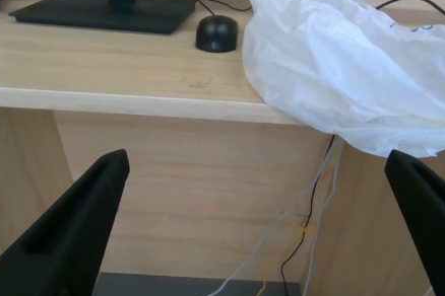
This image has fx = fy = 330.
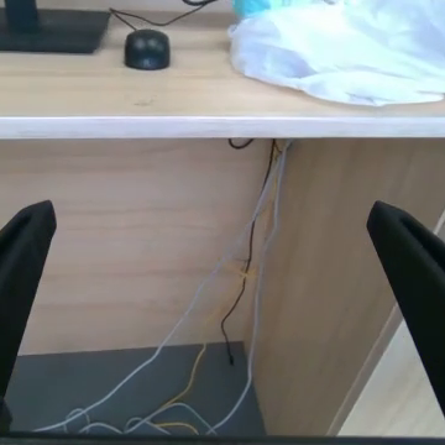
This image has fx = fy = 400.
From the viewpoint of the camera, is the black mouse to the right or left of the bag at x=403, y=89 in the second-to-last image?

left

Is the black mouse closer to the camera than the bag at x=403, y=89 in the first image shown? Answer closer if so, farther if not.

farther

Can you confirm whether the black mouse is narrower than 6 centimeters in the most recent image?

yes

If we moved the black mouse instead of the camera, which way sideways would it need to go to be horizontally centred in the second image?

right

